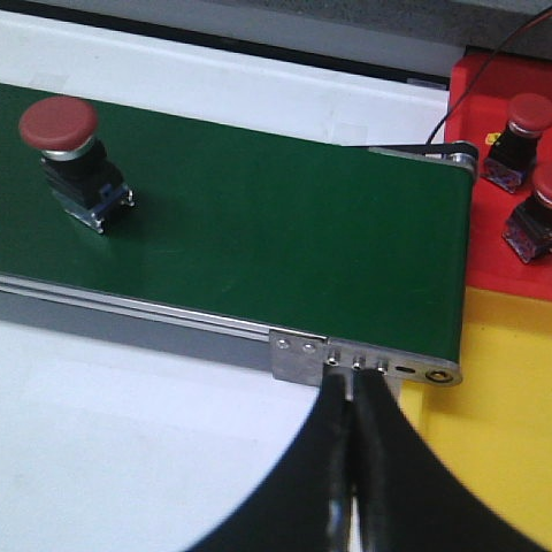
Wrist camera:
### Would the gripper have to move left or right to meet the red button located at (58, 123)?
Left

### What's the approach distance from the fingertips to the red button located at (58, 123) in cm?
21.0 cm

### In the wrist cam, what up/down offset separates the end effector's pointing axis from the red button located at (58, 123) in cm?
Up 3.4 cm

